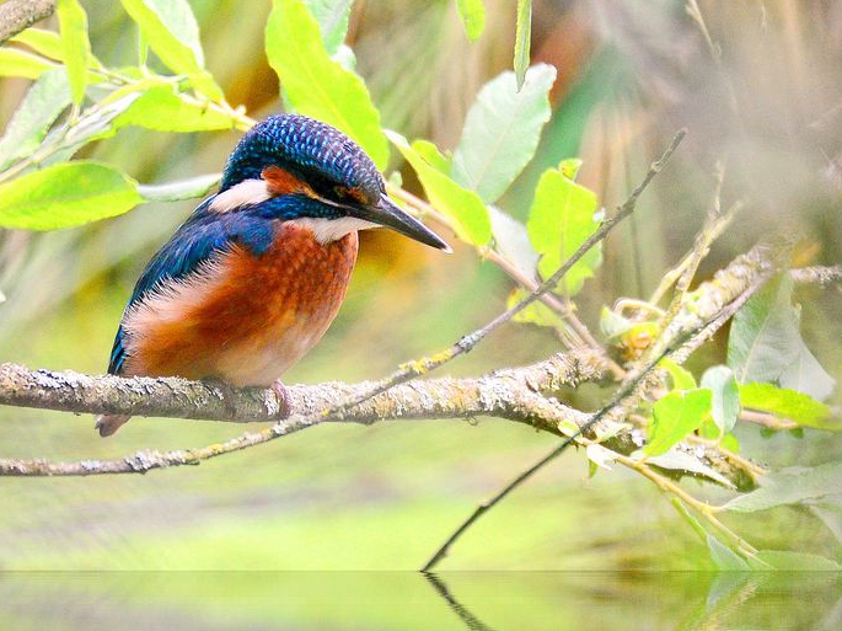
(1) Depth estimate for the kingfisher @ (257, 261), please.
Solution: 0.581 m.
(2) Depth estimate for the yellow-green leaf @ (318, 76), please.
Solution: 0.585 m.
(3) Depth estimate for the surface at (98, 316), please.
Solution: 0.715 m.
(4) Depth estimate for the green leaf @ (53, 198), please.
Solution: 0.547 m.
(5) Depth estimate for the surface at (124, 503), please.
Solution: 0.723 m.
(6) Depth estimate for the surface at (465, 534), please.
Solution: 0.745 m.
